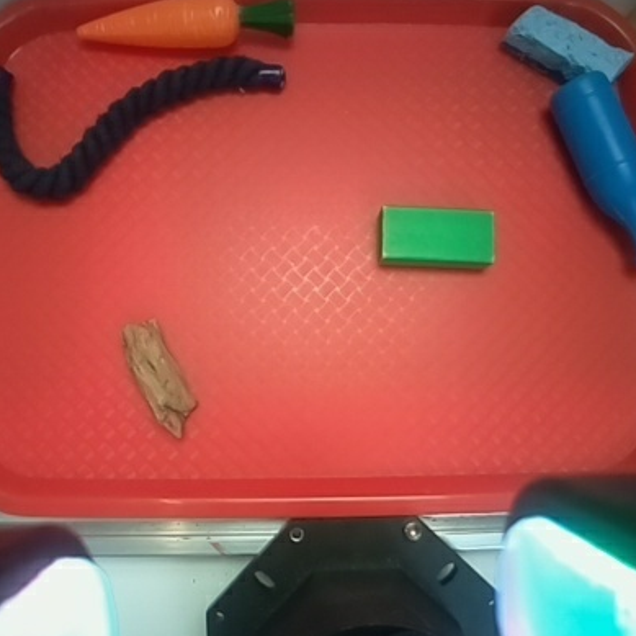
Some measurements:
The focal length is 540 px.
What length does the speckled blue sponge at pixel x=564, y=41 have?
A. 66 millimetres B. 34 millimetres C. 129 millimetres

A

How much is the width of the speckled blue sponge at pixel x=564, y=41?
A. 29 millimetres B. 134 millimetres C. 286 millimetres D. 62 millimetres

A

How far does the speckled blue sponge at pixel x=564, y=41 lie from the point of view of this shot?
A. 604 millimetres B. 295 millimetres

B

